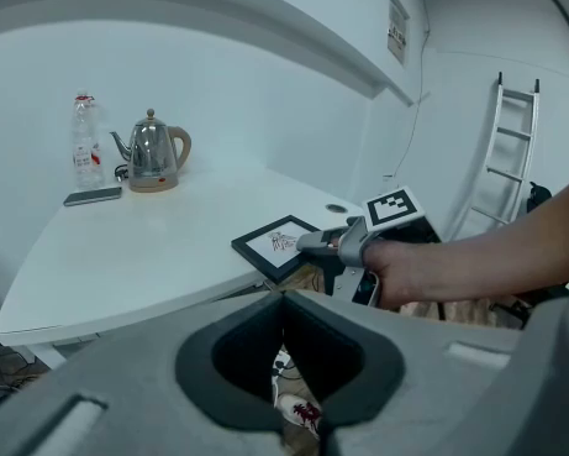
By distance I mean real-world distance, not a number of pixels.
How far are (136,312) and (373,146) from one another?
5.335 feet

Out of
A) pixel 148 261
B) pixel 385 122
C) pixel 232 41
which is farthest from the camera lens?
pixel 385 122

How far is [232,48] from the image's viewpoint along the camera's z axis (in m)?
0.52

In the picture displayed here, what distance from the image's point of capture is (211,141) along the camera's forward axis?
2.205 ft

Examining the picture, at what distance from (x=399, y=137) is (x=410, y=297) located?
1850mm

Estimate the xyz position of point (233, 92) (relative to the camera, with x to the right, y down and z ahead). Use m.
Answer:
(-0.206, -0.543, 0.618)

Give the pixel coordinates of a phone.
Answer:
(93, 197)

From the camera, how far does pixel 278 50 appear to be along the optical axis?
0.61m

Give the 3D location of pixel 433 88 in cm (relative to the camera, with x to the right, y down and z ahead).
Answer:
(141.0, -124.8, 116.1)

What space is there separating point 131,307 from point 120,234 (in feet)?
0.60

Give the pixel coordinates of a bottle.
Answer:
(84, 136)

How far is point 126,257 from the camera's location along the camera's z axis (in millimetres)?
251

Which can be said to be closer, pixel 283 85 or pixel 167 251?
pixel 167 251

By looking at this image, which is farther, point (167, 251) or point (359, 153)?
point (359, 153)

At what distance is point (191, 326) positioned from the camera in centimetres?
7.0

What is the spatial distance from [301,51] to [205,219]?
0.93m

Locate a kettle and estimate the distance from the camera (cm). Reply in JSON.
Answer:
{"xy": [151, 152], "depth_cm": 43.6}

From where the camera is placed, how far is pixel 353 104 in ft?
3.45

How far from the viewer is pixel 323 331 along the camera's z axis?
7.8 cm

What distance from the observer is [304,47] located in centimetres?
66.9
